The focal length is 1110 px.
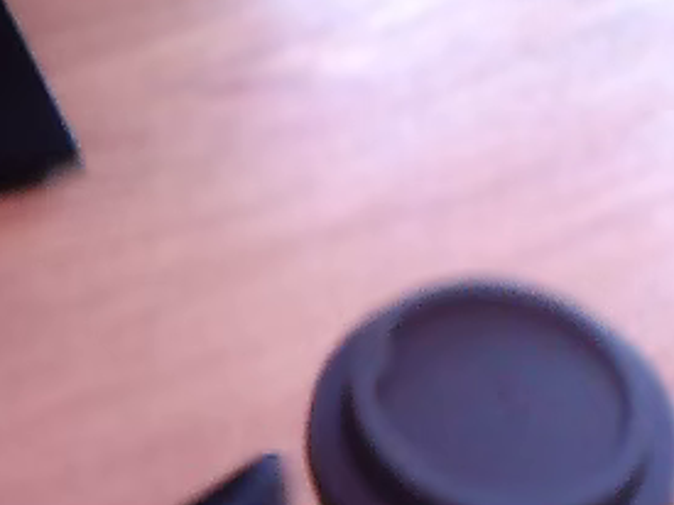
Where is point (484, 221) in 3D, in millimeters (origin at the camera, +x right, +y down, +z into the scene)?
(25, -5, 186)

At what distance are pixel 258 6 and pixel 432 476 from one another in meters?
0.155

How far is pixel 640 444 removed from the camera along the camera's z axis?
0.101 meters

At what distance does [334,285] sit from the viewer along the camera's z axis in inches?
6.84

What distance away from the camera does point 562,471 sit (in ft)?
0.327

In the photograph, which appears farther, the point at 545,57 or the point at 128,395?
the point at 545,57

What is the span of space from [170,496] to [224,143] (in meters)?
0.073

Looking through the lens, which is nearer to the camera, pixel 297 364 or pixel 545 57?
pixel 297 364

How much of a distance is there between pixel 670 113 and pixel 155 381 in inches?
4.42

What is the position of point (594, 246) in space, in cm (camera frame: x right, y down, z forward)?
(4.3, -0.1, 18.2)

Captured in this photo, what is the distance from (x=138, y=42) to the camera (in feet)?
0.724

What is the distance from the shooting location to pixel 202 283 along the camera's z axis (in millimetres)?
173

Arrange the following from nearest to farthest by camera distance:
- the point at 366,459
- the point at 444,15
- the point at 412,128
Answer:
1. the point at 366,459
2. the point at 412,128
3. the point at 444,15

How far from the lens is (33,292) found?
171 millimetres

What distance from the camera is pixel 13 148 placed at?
0.183m

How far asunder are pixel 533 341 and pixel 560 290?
0.066m

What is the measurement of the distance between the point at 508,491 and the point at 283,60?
137mm

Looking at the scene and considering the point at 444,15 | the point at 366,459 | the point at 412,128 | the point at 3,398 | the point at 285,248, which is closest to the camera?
the point at 366,459

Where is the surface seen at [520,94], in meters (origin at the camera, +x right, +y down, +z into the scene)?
(0.036, -0.031, 0.214)

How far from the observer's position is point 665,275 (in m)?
0.177

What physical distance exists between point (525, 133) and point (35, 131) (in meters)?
0.085

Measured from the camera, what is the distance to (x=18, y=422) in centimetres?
15.4

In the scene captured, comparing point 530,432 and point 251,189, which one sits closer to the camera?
point 530,432
